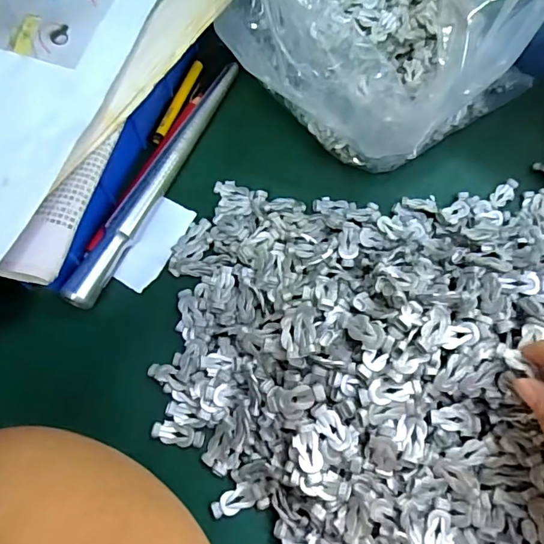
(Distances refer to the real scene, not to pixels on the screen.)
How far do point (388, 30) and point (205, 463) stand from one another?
33.5 centimetres

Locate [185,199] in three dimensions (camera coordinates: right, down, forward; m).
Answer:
(-0.069, -0.058, 0.380)

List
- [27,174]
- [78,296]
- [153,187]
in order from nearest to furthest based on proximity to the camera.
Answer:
[27,174]
[78,296]
[153,187]

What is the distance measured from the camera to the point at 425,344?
0.883 feet

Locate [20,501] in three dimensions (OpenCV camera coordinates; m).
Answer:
(-0.080, 0.073, 0.152)

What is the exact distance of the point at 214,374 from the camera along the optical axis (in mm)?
315

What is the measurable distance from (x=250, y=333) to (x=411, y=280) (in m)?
0.11

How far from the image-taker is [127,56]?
0.30 metres

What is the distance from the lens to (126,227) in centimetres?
35.0

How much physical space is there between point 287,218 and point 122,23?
0.17m

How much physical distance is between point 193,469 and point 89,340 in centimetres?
11.8

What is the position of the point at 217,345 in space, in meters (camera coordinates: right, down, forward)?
(-0.038, 0.051, 0.331)

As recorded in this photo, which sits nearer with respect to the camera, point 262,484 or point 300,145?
point 262,484

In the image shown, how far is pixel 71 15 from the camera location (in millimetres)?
299

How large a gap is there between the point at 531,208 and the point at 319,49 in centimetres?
21.1

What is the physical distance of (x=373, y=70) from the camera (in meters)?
0.35

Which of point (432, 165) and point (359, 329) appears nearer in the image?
point (359, 329)

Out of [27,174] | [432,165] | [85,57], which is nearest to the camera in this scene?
[27,174]

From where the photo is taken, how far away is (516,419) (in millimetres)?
281

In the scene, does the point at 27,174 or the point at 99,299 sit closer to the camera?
the point at 27,174

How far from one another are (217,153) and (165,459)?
0.24m

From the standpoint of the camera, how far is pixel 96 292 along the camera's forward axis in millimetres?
340

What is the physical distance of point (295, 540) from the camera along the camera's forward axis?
289mm
